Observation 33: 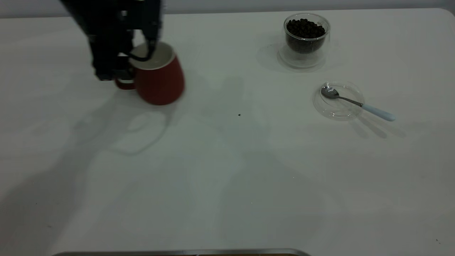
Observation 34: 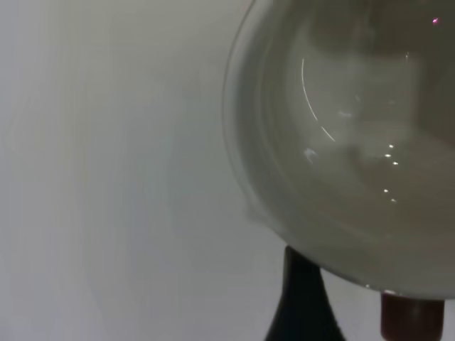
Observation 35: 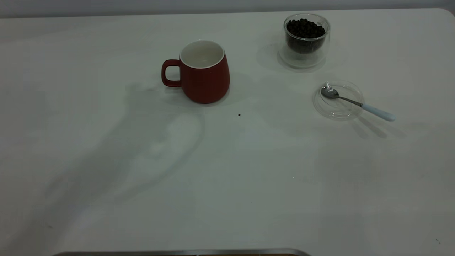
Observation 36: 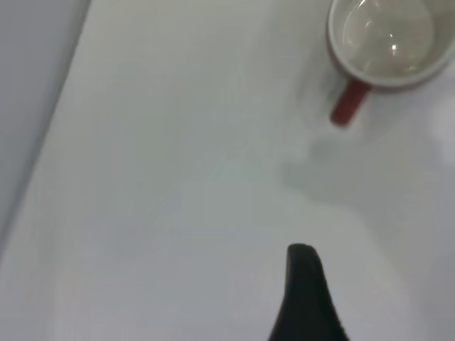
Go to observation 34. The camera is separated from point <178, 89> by 0.201 m.
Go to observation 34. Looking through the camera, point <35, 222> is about 0.257 m away.
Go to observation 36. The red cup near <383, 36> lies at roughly 0.358 m from the camera.
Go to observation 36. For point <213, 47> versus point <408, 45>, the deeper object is point <213, 47>.
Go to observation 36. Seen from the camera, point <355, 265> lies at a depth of 0.404 m.
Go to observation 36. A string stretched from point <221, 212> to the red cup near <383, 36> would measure 0.217 m.
